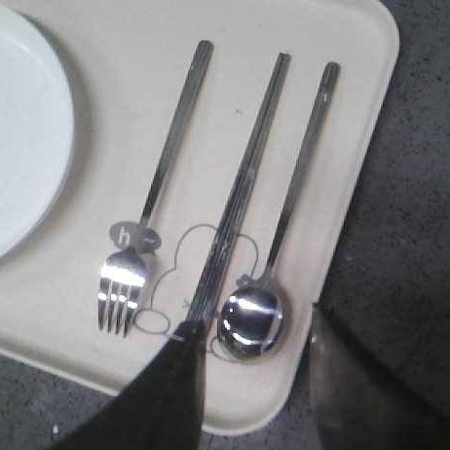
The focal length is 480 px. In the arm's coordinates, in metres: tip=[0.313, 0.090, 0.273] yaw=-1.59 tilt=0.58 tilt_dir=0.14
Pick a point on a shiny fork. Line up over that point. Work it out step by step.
Shiny fork: pixel (125, 270)
Spot straight below the gripper: (290, 337)
Error right in the picture ≈ -0.095 m
Error up in the picture ≈ 0.040 m
Picture right, in the arm's axes = (cos(yaw), sin(yaw)) = (cos(-1.59), sin(-1.59)) = (-0.019, -1.000)
Picture up, in the arm's axes = (-sin(yaw), cos(yaw)) = (1.000, -0.019)
Move = error right × picture right + error up × picture up = -0.095 × (-0.019, -1.000) + 0.040 × (1.000, -0.019) = (0.042, 0.094) m
Goal = tip + move = (0.313, 0.090) + (0.042, 0.094) = (0.355, 0.184) m
Distance to move = √(0.042² + 0.094²) = 0.103 m
Already lined up (within 0.02 m)? 0.103 ≥ 0.02, so no
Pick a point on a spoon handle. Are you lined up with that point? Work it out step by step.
Spoon handle: pixel (330, 73)
Spot straight below the gripper: (290, 337)
Error right in the picture ≈ 0.029 m
Error up in the picture ≈ 0.155 m
Picture right, in the arm's axes = (cos(yaw), sin(yaw)) = (cos(-1.59), sin(-1.59)) = (-0.019, -1.000)
Picture up, in the arm's axes = (-sin(yaw), cos(yaw)) = (1.000, -0.019)
Move = error right × picture right + error up × picture up = 0.029 × (-0.019, -1.000) + 0.155 × (1.000, -0.019) = (0.154, -0.032) m
Goal = tip + move = (0.313, 0.090) + (0.154, -0.032) = (0.467, 0.058) m
Distance to move = √(0.154² + (-0.032)²) = 0.157 m
Lined up (within 0.02 m)? 0.157 ≥ 0.02, so no
